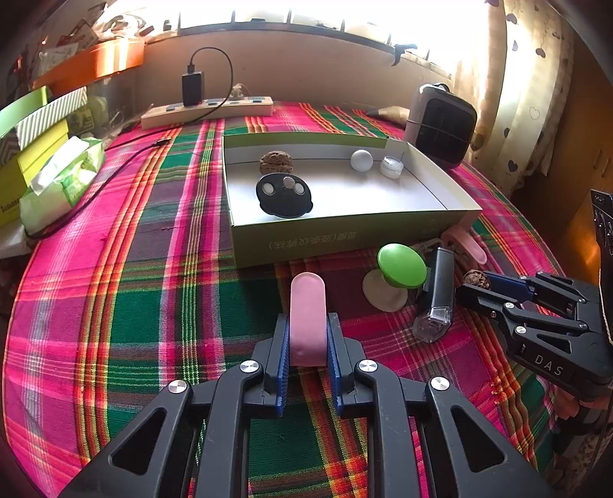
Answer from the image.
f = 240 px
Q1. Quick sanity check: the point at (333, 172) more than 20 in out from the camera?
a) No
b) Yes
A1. a

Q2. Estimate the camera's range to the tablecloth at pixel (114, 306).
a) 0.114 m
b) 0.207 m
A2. a

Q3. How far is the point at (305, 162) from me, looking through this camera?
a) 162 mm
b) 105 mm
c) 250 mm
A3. c

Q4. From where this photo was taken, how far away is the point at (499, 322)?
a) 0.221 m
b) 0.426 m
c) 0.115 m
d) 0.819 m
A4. c

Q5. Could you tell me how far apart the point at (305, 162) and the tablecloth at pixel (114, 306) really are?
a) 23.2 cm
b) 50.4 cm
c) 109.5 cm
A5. a

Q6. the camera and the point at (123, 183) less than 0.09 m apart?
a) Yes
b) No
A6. b

